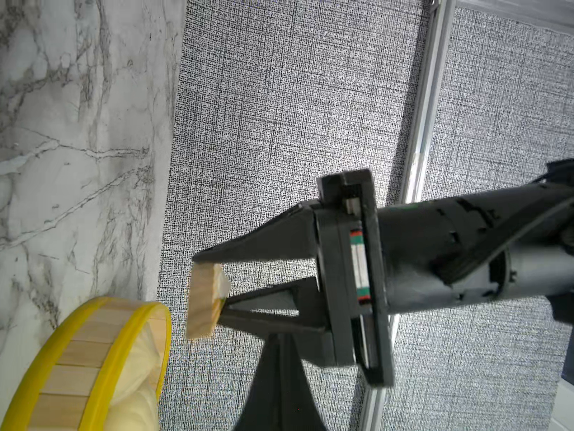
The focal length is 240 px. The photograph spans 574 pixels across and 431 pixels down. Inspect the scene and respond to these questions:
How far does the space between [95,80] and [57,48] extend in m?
0.04

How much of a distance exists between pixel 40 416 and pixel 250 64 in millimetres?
514

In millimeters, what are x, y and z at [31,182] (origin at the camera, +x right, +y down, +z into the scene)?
(-182, -22, 166)

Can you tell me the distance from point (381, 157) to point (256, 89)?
0.29 m

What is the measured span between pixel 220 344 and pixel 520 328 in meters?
0.69

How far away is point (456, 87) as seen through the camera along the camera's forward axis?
1.648ft

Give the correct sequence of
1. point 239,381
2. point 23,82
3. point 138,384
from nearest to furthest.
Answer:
point 23,82 < point 138,384 < point 239,381

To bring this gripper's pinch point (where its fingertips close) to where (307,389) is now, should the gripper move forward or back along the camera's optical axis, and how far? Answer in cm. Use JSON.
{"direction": "back", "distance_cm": 2.9}

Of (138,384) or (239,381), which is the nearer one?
(138,384)

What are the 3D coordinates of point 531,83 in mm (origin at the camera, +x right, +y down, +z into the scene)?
(521, -264, 518)

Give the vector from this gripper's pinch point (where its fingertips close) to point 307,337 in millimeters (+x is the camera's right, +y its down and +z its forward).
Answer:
(13, 8, 23)

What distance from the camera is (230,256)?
0.424 ft

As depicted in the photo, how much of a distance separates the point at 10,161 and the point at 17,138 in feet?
0.05

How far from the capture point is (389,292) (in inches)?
4.68

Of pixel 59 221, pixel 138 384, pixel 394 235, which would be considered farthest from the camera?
pixel 138 384

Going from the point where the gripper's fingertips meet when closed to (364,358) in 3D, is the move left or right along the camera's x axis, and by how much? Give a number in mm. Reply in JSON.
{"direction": "right", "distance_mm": 42}

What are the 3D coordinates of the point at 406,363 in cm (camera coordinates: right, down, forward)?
(27.0, 31.2, 56.4)

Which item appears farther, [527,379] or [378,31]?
[527,379]

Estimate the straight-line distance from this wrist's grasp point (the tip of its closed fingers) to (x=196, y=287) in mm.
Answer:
63

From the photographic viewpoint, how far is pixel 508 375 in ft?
1.96

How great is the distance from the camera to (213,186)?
0.48 m

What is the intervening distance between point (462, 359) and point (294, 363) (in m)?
0.70

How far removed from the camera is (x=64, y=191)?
19.6cm

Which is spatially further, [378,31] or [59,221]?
[378,31]

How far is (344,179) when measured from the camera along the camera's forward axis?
10.8 cm

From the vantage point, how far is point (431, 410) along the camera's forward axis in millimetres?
587

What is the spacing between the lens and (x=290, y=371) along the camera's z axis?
7.2 cm
